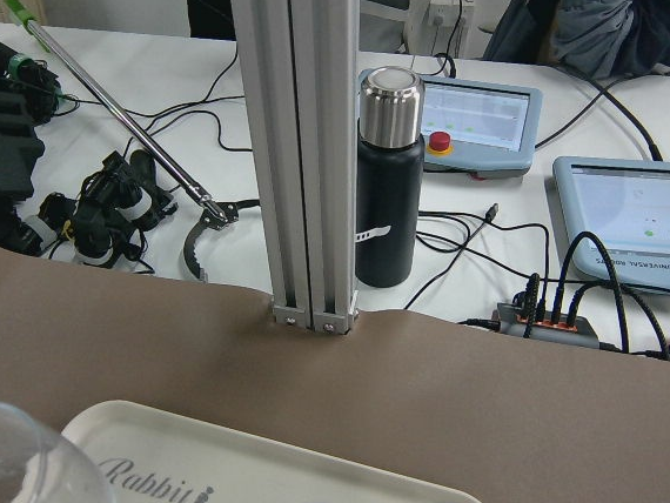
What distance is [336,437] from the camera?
393 mm

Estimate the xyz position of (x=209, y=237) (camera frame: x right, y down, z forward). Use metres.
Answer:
(-0.157, -0.017, 0.681)

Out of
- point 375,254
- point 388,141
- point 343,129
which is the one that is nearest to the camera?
point 343,129

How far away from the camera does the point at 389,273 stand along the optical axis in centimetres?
60.7

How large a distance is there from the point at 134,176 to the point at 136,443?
13.50 inches

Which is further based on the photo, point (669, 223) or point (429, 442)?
point (669, 223)

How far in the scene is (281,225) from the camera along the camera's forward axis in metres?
0.380

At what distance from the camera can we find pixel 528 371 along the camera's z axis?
42.7 centimetres

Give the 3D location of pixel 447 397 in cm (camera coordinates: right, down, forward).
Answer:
(8.5, 11.0, 41.3)

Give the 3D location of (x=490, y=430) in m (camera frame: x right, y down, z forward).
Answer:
(0.112, 0.129, 0.395)

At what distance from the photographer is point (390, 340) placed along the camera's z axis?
1.467 feet

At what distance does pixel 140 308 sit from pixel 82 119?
544 millimetres

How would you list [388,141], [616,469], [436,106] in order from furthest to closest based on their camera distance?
[436,106] > [388,141] > [616,469]

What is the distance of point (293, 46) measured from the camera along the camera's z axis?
0.284m

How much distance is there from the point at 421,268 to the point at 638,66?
0.584 metres

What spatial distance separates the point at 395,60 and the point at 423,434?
784mm

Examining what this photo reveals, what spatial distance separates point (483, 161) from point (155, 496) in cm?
56.6

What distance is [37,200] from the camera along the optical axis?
0.740 m

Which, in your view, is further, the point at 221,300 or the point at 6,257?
the point at 6,257

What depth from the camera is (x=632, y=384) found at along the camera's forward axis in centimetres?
41.8

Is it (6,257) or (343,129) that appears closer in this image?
(343,129)

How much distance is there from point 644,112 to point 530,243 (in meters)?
0.390

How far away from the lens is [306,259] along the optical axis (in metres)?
0.399
